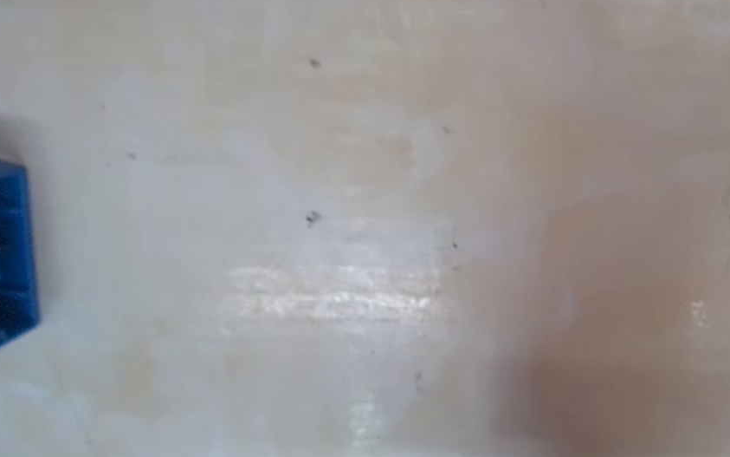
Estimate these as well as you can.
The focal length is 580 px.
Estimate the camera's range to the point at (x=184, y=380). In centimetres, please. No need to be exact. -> 14
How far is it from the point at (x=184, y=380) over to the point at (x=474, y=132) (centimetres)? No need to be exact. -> 8
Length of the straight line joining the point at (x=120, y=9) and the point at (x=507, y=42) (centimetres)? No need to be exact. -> 7
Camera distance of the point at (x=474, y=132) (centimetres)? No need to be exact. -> 10
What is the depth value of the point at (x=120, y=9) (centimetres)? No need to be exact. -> 12
